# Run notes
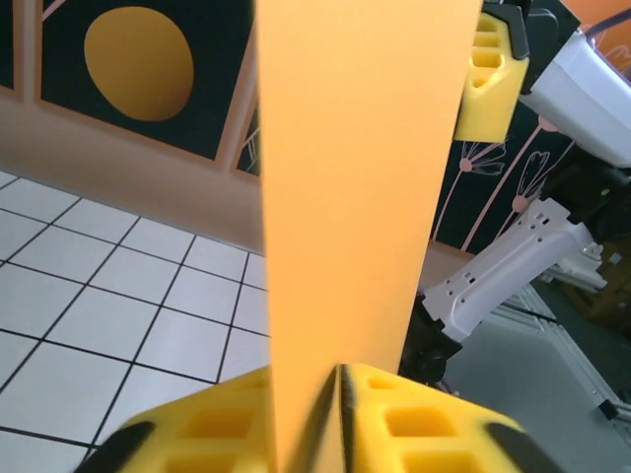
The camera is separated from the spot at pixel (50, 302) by 475 millimeters.
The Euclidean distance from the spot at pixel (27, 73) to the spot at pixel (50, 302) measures 429 millimeters.
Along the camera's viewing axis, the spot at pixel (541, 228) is 438 millimeters out.
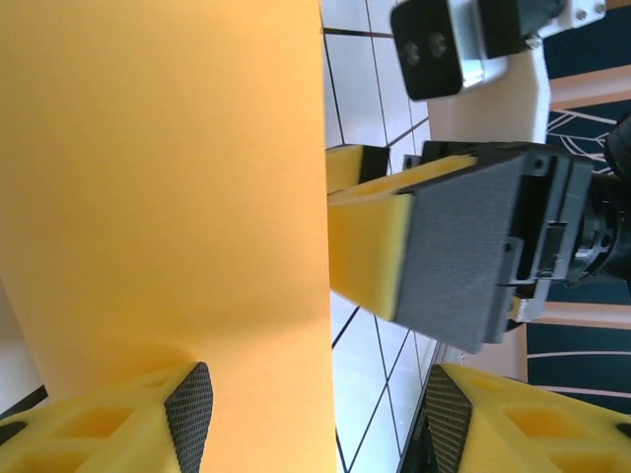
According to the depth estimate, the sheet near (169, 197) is 82 millimeters from the camera.
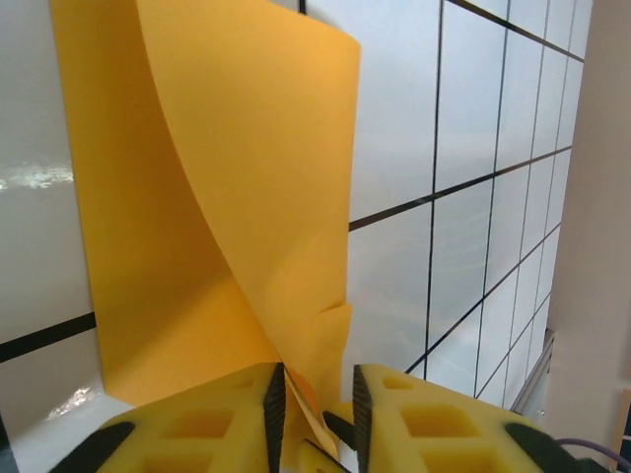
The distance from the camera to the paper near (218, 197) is 112 millimeters.
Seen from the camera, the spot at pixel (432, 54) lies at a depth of 190 millimeters.
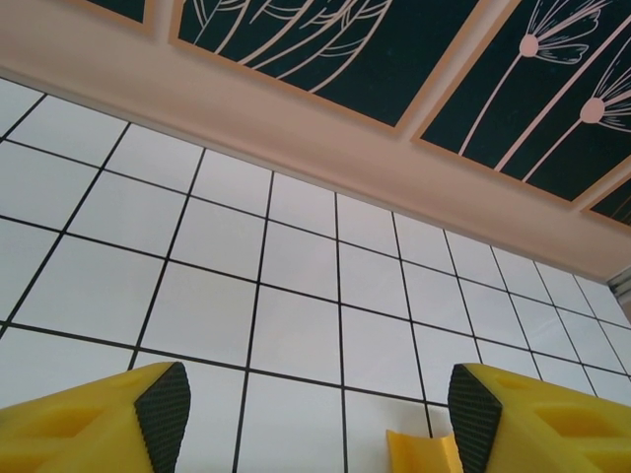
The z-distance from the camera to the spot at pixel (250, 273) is 436 millimeters.
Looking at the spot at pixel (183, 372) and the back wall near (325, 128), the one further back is the back wall near (325, 128).
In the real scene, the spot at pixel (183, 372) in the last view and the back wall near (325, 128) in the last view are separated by 506 millimeters, point to point.
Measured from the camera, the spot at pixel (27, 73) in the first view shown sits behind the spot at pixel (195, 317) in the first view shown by 107 millimeters.
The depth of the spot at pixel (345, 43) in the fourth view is 474 millimeters.
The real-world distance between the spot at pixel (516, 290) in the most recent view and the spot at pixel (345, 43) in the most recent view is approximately 457 millimeters.
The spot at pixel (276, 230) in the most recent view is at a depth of 494 millimeters.
